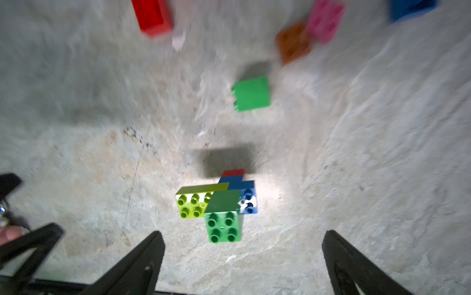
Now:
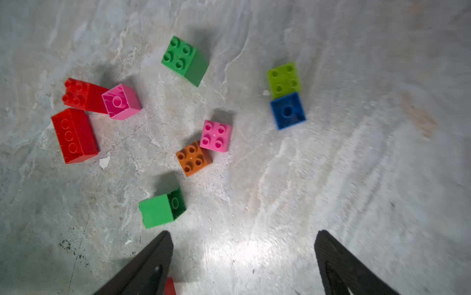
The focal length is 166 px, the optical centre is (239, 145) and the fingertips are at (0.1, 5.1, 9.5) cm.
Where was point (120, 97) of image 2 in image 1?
out of view
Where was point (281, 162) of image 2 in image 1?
[381, 62]
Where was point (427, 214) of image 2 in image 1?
out of view
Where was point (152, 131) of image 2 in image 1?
[241, 10]
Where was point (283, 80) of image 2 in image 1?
out of view
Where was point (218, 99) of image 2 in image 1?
out of view
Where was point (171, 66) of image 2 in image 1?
out of view
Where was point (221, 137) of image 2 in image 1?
[332, 21]
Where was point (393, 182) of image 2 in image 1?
out of view
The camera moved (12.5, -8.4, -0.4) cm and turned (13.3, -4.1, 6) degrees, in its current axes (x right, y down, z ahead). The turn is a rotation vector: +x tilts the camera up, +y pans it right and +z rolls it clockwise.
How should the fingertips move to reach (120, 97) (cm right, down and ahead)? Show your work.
Same point in image 1: out of view, so can't triangulate
Depth ≈ 21.4 cm
Right of the camera ≈ -15.6 cm
Down from the camera ≈ -5.8 cm
Offset = (right, down, depth) − fingertips = (-15.6, -5.8, 21.4) − (0.1, 5.1, 9.5) = (-15.7, -10.9, 11.9) cm
If I closed now, would that point be between the fingertips? no
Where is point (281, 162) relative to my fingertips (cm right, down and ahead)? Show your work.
Same point in image 1: (381, 62)
Lens distortion: small
Corrected for the turn = (381, 62) rotated by (-13.3, 4.1, -6) degrees = (380, 88)
Shift in x = 380 − 281 = 99 px
Pixels from centre = 380 − 239 = 141 px
Depth = (focal length × move right − pixels from centre × move ahead) ÷ shift = (166 × 12.5 − 141 × (-0.4)) ÷ 99 = (2075 − (-56.4)) ÷ 99 = 2131.4 ÷ 99 = 21.5 cm
Right of the camera ≈ 5.5 cm
Down from the camera ≈ 2.0 cm
Offset = (right, down, depth) − fingertips = (5.5, 2.0, 21.5) − (0.1, 5.1, 9.5) = (5.4, -3.1, 12.0) cm
If I closed now, would that point be between the fingertips? no
